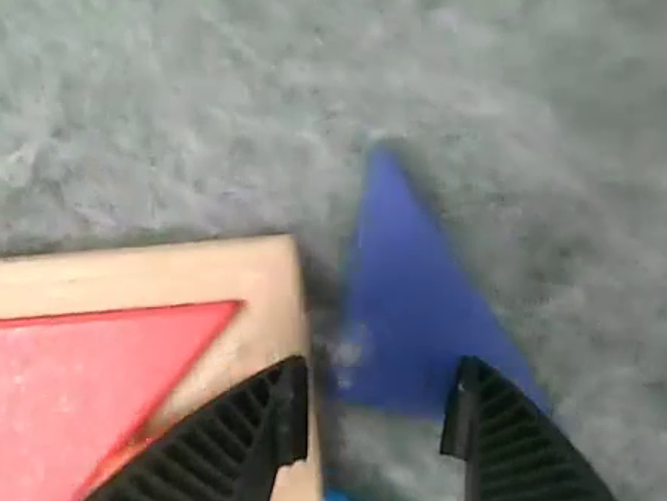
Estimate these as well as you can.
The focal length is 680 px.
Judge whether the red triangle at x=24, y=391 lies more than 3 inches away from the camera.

yes

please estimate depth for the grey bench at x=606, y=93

~5.1 inches

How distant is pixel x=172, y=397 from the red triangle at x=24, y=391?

~1.1 inches

